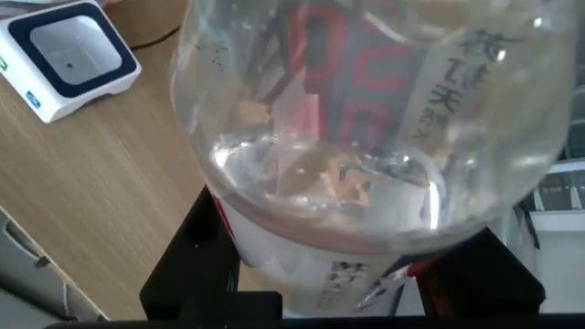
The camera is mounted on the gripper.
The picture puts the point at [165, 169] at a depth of 43 centimetres.
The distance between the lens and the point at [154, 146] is 43 centimetres.
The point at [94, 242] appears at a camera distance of 36 centimetres.
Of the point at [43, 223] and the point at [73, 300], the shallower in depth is the point at [43, 223].
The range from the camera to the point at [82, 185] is 36 centimetres.
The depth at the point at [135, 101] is 42 centimetres.
